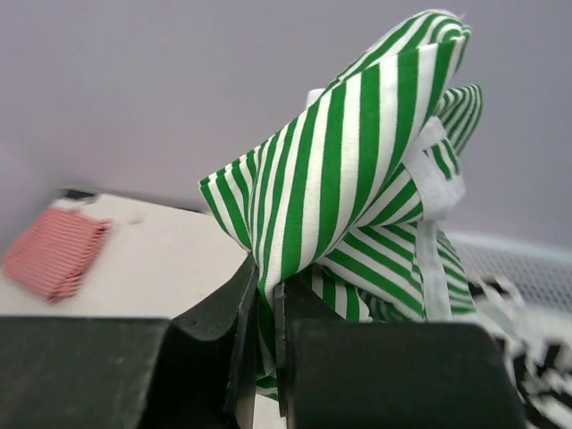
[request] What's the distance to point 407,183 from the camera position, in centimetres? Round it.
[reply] 12
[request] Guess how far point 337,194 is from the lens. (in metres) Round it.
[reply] 0.10
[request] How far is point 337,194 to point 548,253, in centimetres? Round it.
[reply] 50
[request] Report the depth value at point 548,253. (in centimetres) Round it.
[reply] 47
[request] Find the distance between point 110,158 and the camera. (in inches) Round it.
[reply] 28
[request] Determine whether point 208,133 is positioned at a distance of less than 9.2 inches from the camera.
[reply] No.
